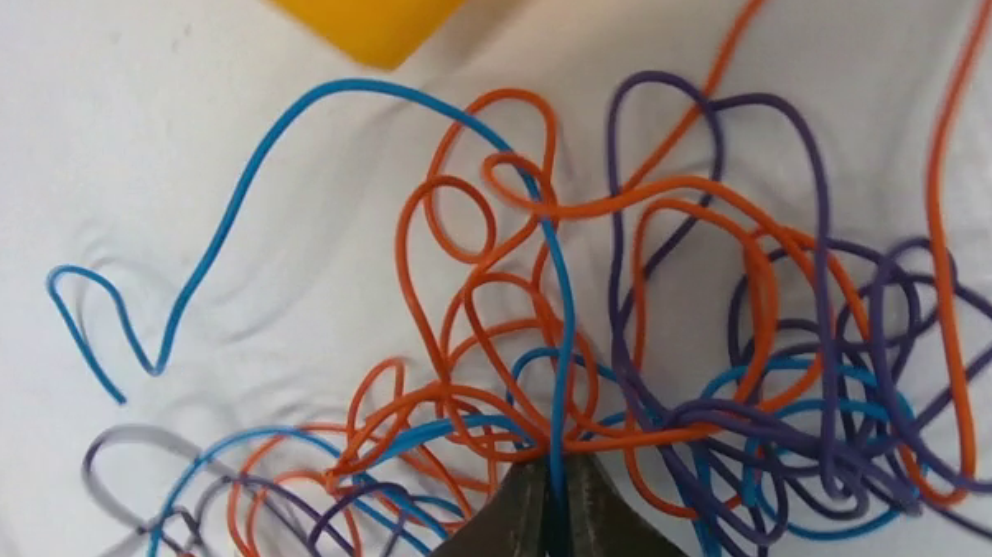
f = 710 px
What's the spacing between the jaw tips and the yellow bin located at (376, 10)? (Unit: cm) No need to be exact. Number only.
9
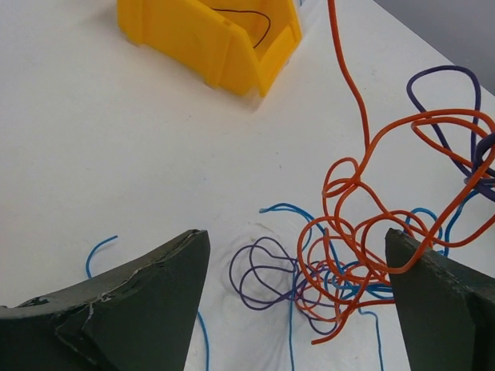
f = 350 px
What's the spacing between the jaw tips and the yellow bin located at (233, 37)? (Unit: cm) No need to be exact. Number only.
24
